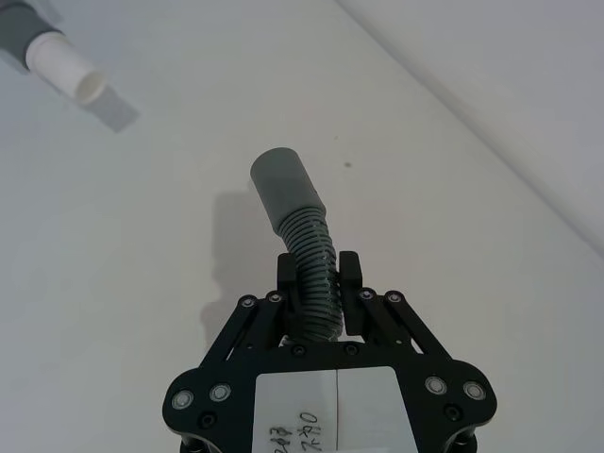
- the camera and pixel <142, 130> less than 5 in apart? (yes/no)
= No
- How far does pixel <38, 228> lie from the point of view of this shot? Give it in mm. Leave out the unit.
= 205
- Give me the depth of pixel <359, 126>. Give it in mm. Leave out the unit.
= 283
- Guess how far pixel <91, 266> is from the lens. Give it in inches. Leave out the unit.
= 7.9
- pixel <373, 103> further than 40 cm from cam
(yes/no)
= No
